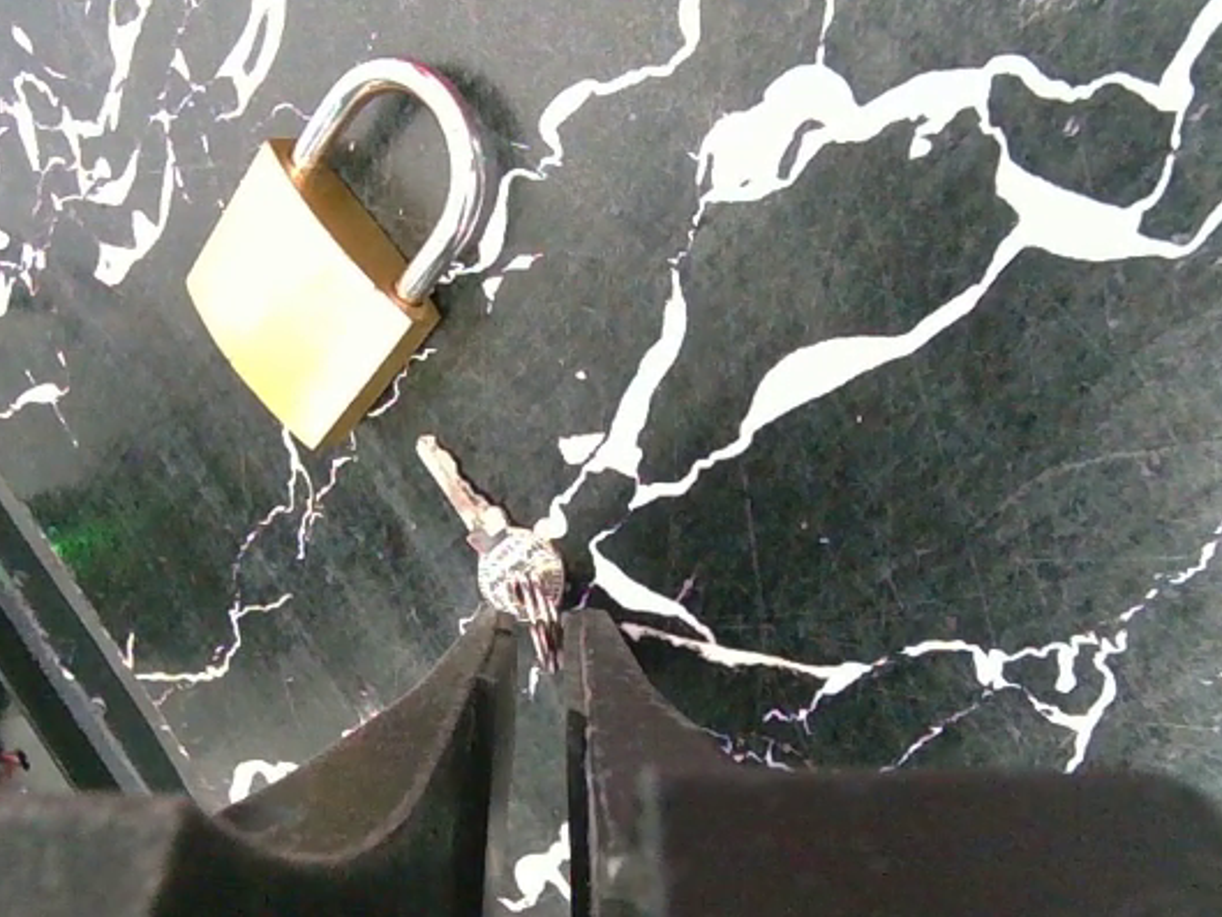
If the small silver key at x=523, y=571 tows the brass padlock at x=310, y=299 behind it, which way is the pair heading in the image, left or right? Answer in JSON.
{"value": "right"}
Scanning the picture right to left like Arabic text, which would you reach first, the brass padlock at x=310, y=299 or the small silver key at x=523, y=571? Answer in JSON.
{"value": "the small silver key"}
